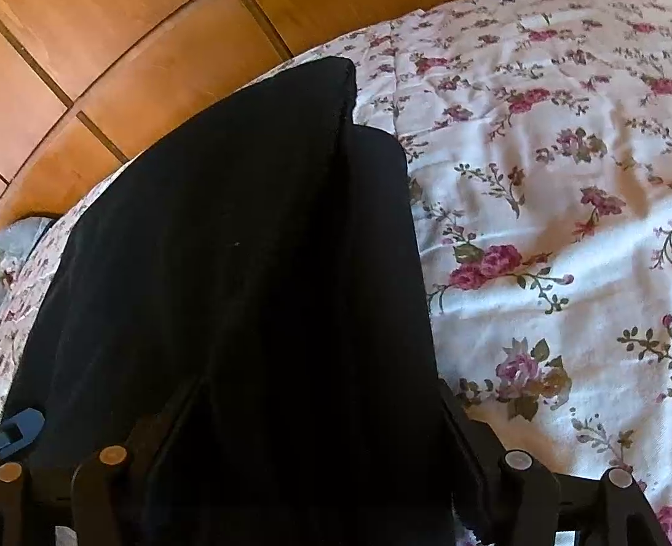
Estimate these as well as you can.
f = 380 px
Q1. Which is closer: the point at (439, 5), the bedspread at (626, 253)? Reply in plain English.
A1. It looks like the bedspread at (626, 253) is nearer.

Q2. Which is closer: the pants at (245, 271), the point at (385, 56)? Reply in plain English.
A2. It looks like the pants at (245, 271) is nearer.

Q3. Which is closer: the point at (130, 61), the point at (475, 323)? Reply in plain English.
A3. It looks like the point at (475, 323) is nearer.

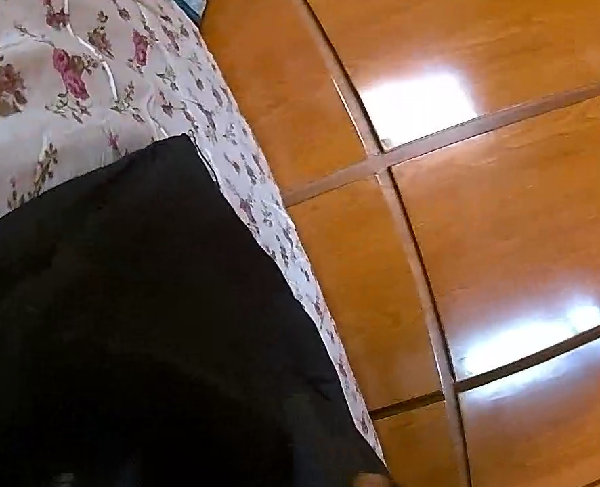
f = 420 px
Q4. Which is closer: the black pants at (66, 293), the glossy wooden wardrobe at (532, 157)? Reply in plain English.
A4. It looks like the black pants is nearer.

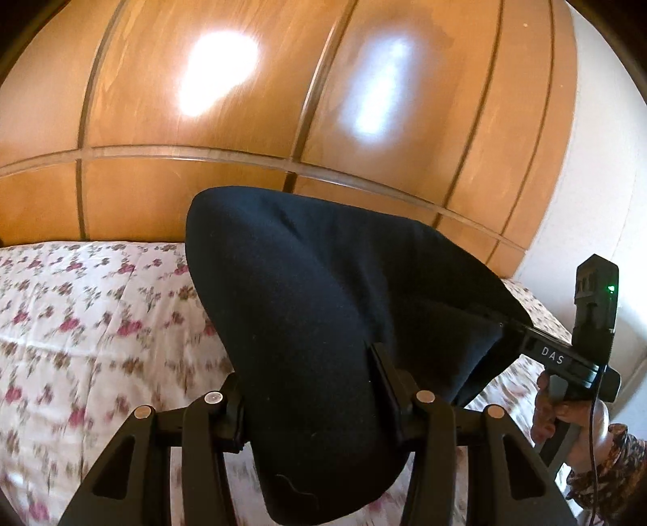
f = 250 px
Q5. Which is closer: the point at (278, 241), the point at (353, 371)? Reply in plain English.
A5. It looks like the point at (353, 371) is nearer.

